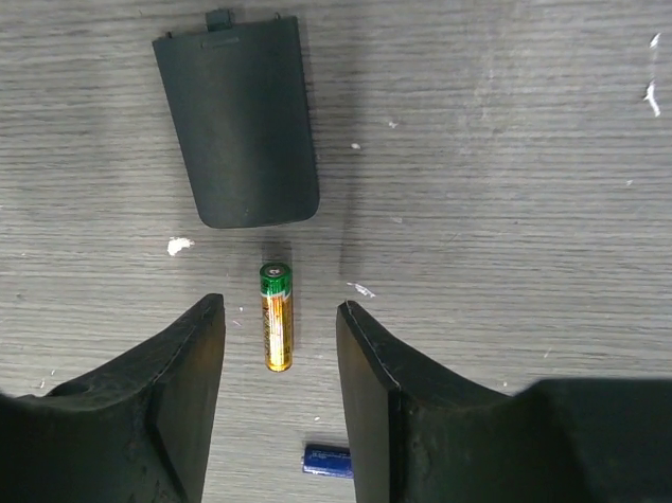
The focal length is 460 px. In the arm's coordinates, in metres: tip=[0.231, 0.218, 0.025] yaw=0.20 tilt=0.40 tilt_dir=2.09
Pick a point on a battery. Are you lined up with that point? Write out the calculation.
Battery: pixel (275, 270)
Where the gripper would land: (281, 299)
Offset right in the image ≈ -0.003 m
Offset up in the image ≈ 0.008 m
Image right, in the arm's axes = (cos(yaw), sin(yaw)) = (cos(0.20), sin(0.20)) = (0.980, 0.199)
Image up, in the arm's axes = (-sin(yaw), cos(yaw)) = (-0.199, 0.980)
Move = offset right * image right + offset up * image up = -0.003 * (0.980, 0.199) + 0.008 * (-0.199, 0.980) = (-0.005, 0.007) m
Goal = tip + move = (0.231, 0.218) + (-0.005, 0.007) = (0.226, 0.225) m
Length of the move = sqrt((-0.005)^2 + 0.007^2) = 0.009 m
Lined up (within 0.02 m)? 0.009 < 0.02, so yes
